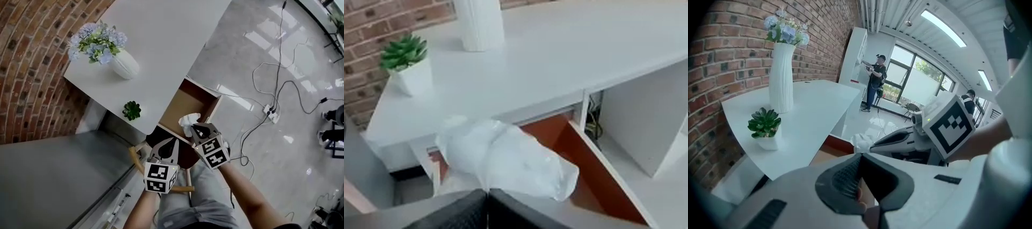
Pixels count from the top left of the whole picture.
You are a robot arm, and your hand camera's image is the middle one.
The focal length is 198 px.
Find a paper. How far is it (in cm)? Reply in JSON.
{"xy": [506, 157], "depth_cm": 12.2}
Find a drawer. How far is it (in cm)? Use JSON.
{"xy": [599, 168], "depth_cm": 31.3}
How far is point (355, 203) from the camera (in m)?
0.30
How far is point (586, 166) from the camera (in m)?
0.36
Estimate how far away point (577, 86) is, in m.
0.25
